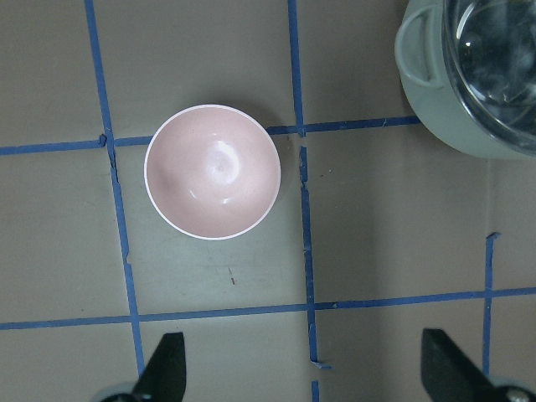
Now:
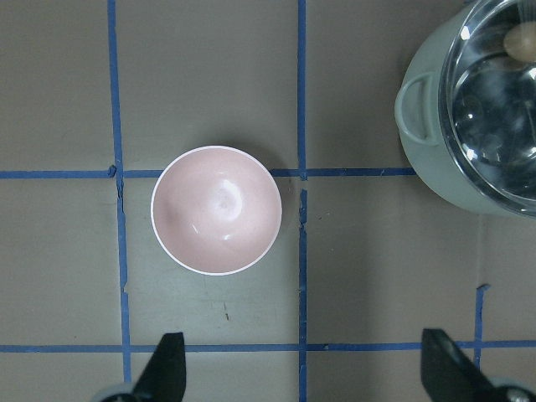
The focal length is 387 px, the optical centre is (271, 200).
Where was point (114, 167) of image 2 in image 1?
[104, 136]
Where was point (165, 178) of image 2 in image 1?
[156, 144]
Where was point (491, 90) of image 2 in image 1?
[497, 25]
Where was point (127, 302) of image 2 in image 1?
[131, 273]
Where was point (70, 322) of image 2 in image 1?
[77, 296]
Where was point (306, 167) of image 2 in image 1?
[304, 122]
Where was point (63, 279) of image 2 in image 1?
[64, 254]
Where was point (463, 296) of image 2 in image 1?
[473, 246]
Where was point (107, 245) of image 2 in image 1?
[105, 217]
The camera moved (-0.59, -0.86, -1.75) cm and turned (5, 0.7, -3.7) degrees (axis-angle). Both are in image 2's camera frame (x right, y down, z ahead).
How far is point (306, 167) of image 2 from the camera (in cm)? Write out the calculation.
In image 1: (304, 122)
Lens distortion: small
With the camera's turn undone = (304, 122) rotated by (-5, -0.7, 3.7) degrees = (303, 159)
Shift in y = 159 - 167 = -8 px, too small to triangulate
Depth ≈ 50.5 cm
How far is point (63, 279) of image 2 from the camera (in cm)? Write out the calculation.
In image 1: (64, 254)
Lens distortion: small
With the camera's turn undone = (64, 254) rotated by (-5, -0.7, 3.7) degrees = (51, 275)
Shift in x = 51 - 63 = -12 px
Pixels from centre = 51 - 271 = -220 px
Depth = (focal length · move right - pixels from centre · move ahead) / shift = (387 · (-0.59) - (-220) · (-1.75)) / (-12) = (-228.33 - 385) / (-12) = -613.33 / (-12) = 51.1 cm
